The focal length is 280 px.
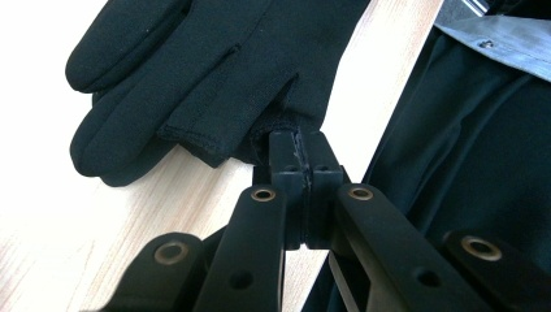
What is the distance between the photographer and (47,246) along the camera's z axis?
0.138 metres

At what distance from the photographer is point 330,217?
0.288 ft

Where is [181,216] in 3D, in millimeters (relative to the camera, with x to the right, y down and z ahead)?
(-52, 33, 155)

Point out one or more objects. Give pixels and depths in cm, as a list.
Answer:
- black glove [215,72]: 13.6 cm
- wooden table [78,220]: 14.2 cm

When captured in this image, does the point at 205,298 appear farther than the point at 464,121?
No

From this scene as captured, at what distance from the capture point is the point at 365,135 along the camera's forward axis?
0.606 feet

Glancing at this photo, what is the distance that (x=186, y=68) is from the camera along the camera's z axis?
0.436 feet

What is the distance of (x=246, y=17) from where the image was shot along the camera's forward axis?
14.2 cm

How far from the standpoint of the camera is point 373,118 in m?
0.187

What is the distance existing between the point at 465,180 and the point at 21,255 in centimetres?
27.1

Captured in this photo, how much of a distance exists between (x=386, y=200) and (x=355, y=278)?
0.022m

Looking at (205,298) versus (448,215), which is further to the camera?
(448,215)

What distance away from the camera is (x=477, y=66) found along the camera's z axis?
0.743 ft

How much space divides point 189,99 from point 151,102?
0.017 meters

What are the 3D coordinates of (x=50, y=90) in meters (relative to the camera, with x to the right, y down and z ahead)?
(-0.112, -0.033, 0.139)

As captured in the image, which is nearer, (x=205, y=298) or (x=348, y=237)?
(x=205, y=298)

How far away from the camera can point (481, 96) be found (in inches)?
8.43

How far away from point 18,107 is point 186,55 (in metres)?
0.086
